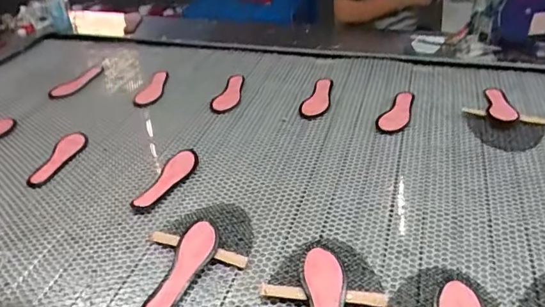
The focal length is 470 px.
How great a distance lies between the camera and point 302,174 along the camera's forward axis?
1.12m

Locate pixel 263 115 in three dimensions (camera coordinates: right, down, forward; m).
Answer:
(-0.026, -0.107, 1.317)

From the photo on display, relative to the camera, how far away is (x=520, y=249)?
35.14 inches

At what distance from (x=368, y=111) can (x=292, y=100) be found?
8.97 inches

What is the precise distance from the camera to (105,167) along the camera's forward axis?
1186 millimetres

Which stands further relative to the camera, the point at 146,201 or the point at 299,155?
the point at 299,155

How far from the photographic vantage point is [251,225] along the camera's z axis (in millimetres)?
985

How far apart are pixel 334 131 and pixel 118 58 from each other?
93.0cm

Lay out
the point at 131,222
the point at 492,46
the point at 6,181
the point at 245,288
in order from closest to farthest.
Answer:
the point at 245,288
the point at 131,222
the point at 6,181
the point at 492,46

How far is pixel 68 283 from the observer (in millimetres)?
867

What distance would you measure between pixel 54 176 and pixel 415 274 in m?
0.91

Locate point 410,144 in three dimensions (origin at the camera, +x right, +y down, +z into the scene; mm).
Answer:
(356, -24, 1206)

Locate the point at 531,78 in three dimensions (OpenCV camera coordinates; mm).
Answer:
(798, -230, 1439)

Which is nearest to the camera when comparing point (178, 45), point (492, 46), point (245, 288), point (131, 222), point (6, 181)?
point (245, 288)

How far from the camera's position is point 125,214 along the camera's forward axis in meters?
1.02

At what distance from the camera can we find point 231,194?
1065 millimetres

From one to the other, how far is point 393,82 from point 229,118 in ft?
1.76

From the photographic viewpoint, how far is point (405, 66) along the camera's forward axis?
1591 millimetres

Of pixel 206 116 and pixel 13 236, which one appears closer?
pixel 13 236

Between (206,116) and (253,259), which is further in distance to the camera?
(206,116)

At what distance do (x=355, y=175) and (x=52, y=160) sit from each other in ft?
2.51

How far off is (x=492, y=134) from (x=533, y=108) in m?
0.19

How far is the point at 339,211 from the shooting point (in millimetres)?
1013
